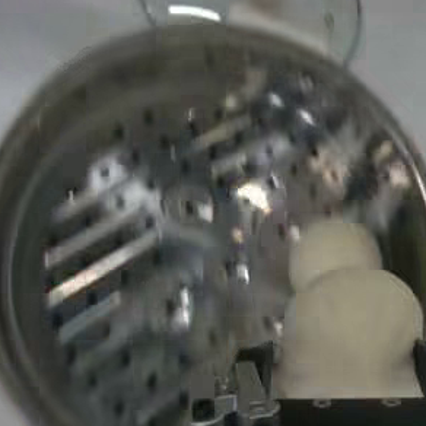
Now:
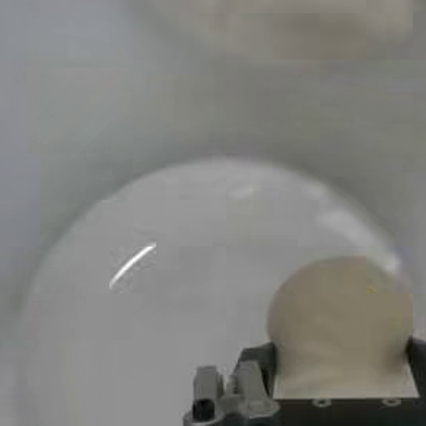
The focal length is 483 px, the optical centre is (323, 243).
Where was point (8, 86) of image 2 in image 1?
out of view
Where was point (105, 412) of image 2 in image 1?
out of view
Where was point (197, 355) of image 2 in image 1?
out of view
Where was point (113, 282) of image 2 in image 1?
out of view
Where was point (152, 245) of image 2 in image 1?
out of view
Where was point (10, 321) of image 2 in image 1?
out of view
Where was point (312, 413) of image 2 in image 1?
on the gripper
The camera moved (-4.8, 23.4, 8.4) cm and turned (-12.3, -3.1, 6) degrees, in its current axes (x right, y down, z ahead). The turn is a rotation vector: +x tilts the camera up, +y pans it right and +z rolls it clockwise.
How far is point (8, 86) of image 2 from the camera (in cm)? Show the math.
Same point in image 1: out of view, so can't triangulate
Estimated depth ≈ 34.7 cm
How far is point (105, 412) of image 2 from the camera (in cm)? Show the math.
Same point in image 1: out of view, so can't triangulate
Estimated depth ≈ 35.8 cm
